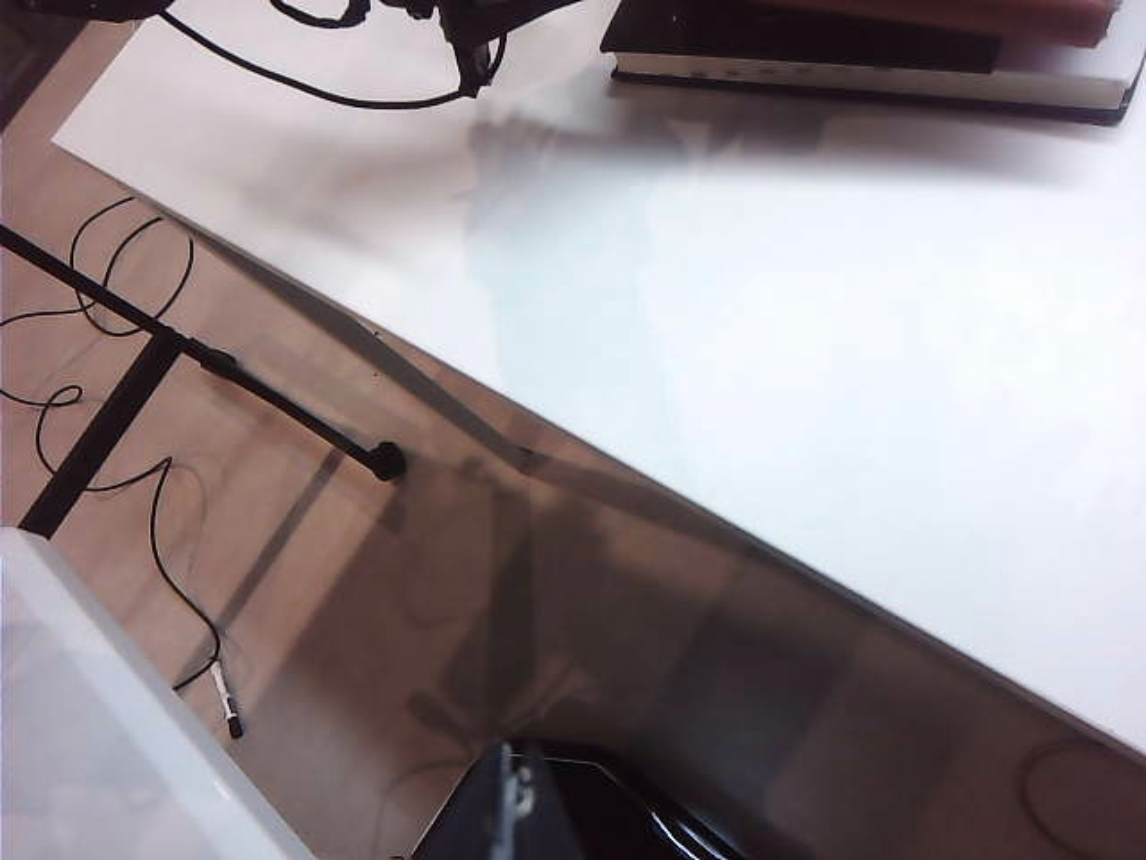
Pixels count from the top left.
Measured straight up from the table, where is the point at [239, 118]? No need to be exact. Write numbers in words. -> zero millimetres
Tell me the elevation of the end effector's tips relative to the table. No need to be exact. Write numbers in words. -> two hundred thirty-three millimetres
